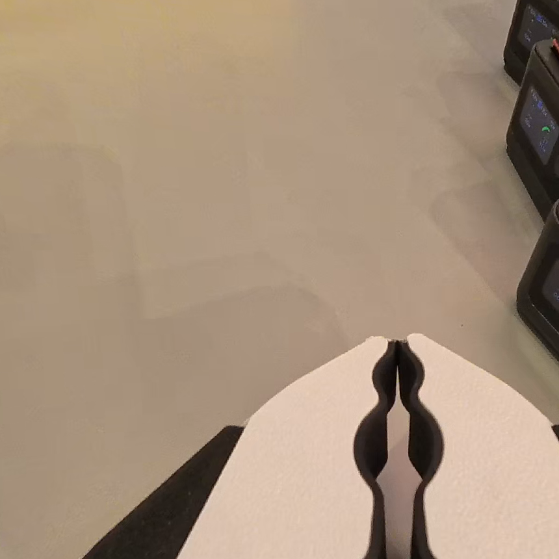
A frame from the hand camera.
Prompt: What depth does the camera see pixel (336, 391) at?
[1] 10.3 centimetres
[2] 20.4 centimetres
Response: [1]

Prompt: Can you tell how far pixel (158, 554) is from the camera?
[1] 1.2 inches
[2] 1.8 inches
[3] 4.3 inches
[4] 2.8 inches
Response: [4]

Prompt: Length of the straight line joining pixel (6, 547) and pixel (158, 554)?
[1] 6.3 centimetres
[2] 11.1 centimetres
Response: [2]

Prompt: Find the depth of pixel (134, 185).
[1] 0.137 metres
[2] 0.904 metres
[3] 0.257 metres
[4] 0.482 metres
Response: [3]

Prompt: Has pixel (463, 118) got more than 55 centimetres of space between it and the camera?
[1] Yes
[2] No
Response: [2]

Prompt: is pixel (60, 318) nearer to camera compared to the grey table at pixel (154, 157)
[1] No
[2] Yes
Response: [2]

